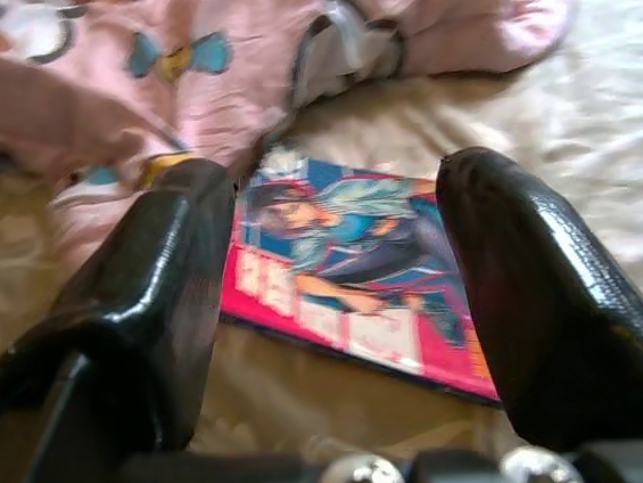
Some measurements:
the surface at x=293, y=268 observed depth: 12 in
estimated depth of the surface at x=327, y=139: 15 in
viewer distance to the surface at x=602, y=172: 14 in
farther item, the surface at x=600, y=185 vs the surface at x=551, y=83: the surface at x=551, y=83
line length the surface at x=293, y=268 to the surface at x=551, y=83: 13 in
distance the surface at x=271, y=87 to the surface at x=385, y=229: 6 in
